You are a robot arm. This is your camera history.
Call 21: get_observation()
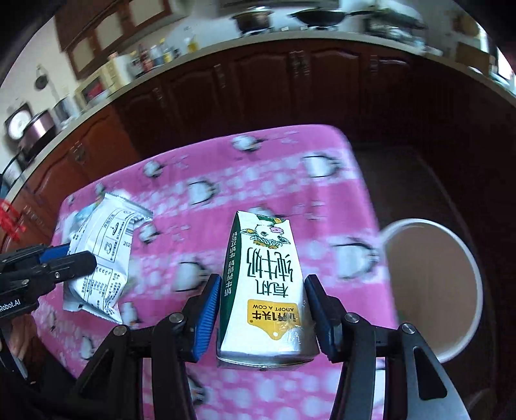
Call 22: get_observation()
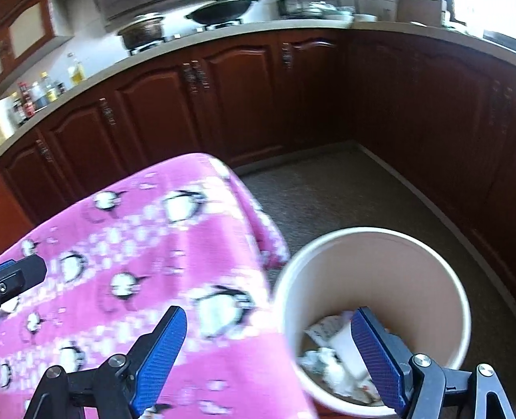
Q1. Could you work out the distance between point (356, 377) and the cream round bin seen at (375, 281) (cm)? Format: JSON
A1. {"result_cm": 17.5}

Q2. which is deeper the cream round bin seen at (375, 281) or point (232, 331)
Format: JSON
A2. {"result": "cream round bin seen at (375, 281)"}

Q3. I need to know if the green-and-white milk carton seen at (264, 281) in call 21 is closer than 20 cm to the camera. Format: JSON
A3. {"result": true}

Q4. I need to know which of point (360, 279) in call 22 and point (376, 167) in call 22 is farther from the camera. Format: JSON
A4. {"result": "point (376, 167) in call 22"}

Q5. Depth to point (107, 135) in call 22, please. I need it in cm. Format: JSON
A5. {"result_cm": 98.0}

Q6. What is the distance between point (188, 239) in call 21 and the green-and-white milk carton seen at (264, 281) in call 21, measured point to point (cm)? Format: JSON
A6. {"result_cm": 20.1}

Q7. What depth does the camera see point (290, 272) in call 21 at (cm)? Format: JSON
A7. {"result_cm": 10.8}

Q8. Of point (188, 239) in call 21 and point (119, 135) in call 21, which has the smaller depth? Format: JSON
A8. {"result": "point (188, 239) in call 21"}

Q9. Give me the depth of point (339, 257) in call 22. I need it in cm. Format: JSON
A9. {"result_cm": 36.8}

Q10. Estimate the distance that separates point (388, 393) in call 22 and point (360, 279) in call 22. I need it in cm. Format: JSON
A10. {"result_cm": 36.8}

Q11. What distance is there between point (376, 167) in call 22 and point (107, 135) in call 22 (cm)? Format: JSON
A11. {"result_cm": 139.0}

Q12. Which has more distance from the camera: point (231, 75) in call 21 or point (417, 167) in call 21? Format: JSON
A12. {"result": "point (417, 167) in call 21"}

